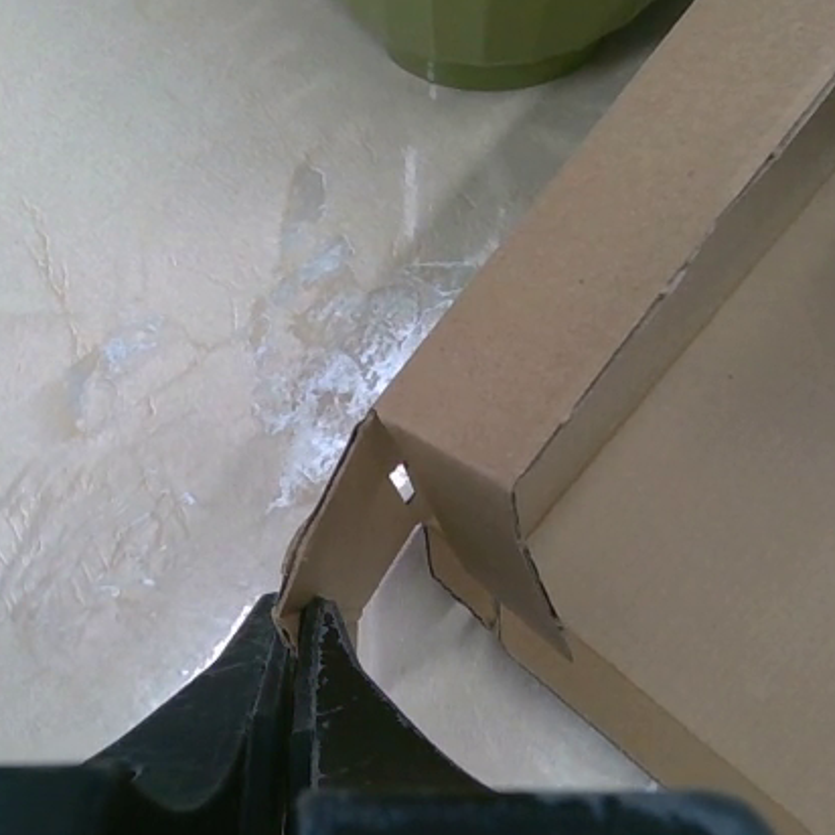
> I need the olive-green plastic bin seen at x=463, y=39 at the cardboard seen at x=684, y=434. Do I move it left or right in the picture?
right
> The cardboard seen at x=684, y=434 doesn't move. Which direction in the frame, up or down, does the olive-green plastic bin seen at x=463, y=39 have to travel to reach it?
down
